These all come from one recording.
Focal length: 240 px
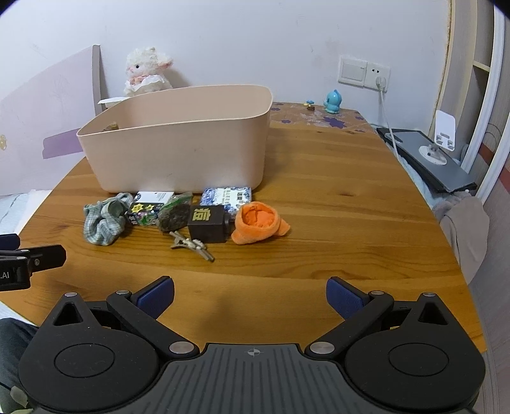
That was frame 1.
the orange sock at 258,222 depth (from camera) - 26.1 centimeters
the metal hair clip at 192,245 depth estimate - 24.0 centimeters
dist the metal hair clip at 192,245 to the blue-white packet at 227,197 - 7.7 centimeters
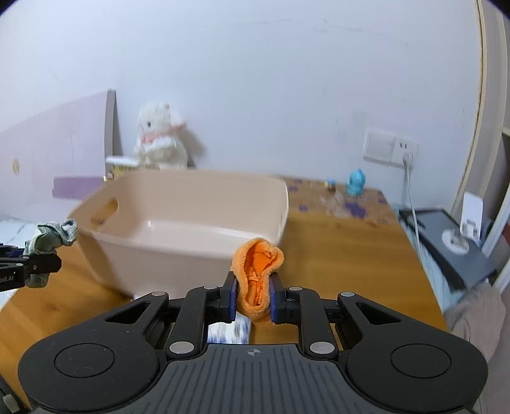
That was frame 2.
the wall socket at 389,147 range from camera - 55.1 centimeters
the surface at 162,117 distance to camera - 52.5 centimeters
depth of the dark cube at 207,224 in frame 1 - 24.1 centimeters
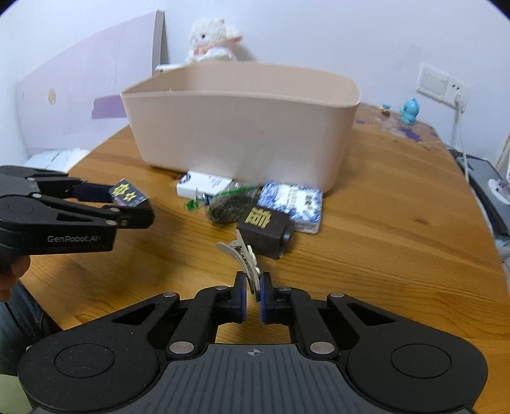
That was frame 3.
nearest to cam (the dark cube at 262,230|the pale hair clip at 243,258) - the pale hair clip
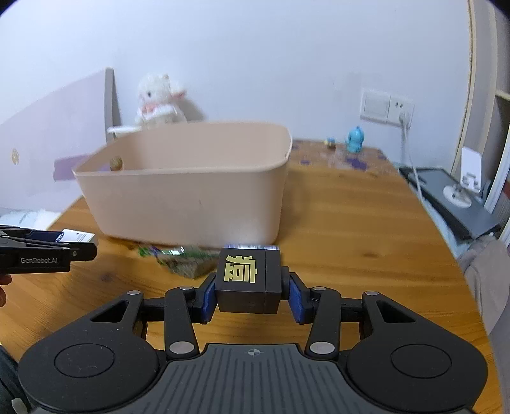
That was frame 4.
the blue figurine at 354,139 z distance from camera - 54.0 centimeters
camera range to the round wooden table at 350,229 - 31.4 centimeters
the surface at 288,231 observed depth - 31.6 centimeters
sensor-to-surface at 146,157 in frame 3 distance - 28.6 centimeters
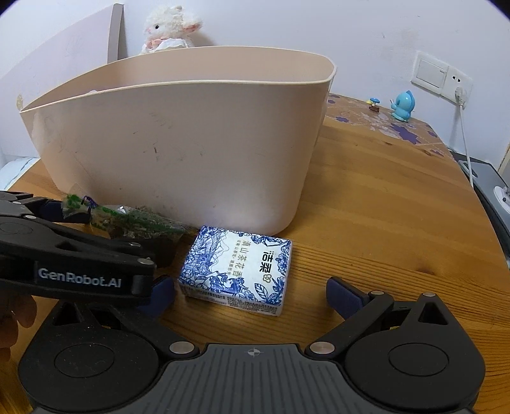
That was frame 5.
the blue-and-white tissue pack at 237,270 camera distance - 13.0 centimeters
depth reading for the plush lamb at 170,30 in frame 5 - 35.3 centimeters
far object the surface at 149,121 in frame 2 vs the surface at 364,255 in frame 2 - the surface at 149,121 in frame 2
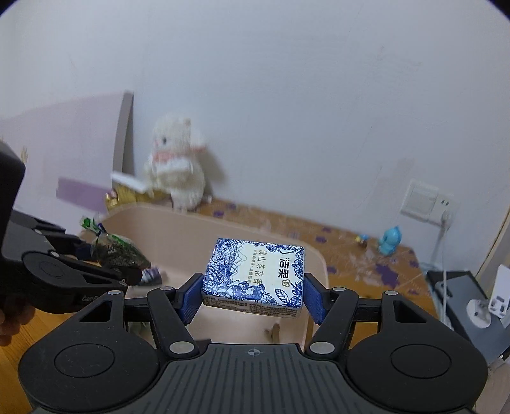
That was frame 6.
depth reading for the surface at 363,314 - 8.4 centimeters
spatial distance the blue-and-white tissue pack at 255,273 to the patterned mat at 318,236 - 41.7 centimeters
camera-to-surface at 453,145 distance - 38.6 centimeters
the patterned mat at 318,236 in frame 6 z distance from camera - 51.9 centimeters
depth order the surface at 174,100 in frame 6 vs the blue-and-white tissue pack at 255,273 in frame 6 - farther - the surface at 174,100 in frame 6
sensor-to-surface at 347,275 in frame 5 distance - 15.3 centimeters
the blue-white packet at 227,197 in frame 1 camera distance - 28.4 centimeters
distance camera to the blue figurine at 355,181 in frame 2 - 55.0 centimeters
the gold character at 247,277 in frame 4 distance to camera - 12.0 centimeters
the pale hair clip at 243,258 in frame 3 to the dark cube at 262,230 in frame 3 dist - 5.8 centimeters
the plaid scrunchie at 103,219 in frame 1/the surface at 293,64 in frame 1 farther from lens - the surface at 293,64 in frame 1
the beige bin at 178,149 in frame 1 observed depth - 25.8 centimeters
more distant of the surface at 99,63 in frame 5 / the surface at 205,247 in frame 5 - the surface at 99,63 in frame 5
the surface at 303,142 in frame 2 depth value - 59.6 centimeters
